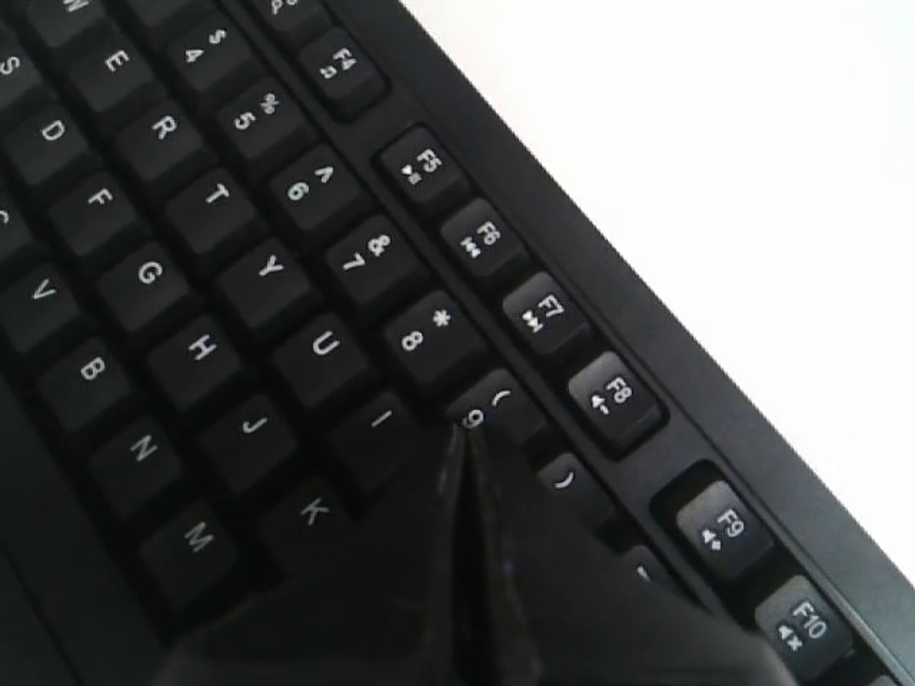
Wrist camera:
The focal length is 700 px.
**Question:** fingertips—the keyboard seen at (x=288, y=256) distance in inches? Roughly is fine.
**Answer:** about 2 inches

